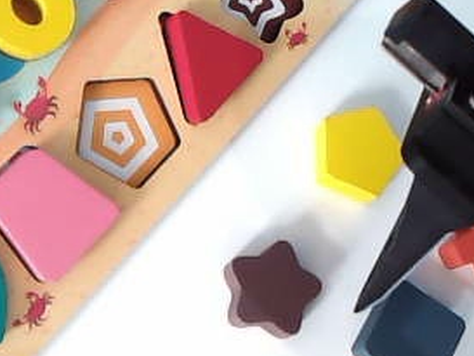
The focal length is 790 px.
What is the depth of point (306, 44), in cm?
29.2
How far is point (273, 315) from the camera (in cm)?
26.8
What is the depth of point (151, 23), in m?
0.259
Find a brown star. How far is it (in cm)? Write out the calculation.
Location: (269, 283)
Edges: (269, 248), (279, 336)
Size in the image = √((279 - 269)² + (336 - 248)²) = 89 px
True size ≈ 3.0 cm
Depth = focal length × true size / size in the image = 790 × 3.0 / 89 = 26.6 cm
